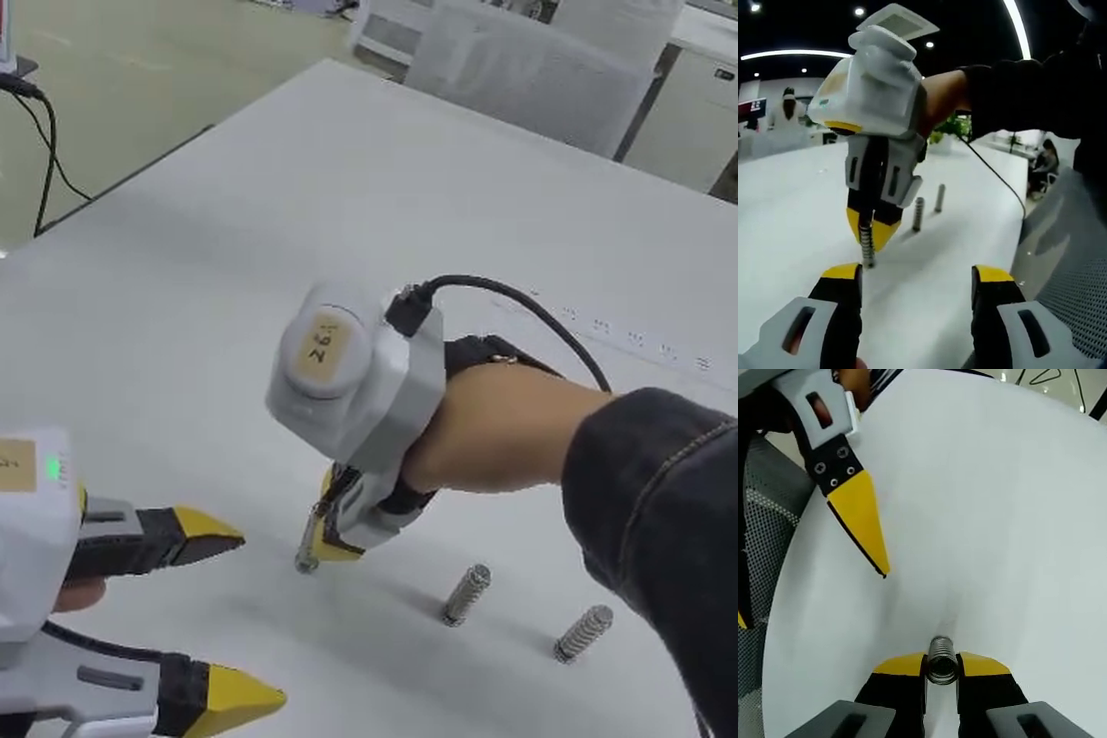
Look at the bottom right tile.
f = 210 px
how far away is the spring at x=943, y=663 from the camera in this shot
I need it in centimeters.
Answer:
10.2 cm.
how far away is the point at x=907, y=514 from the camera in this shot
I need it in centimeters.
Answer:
17.8 cm.
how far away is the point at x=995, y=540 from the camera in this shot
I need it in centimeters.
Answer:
16.7 cm.
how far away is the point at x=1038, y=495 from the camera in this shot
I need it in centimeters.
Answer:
17.7 cm.
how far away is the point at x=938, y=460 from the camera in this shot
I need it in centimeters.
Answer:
19.2 cm.
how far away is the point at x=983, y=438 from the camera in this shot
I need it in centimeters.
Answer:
19.9 cm.
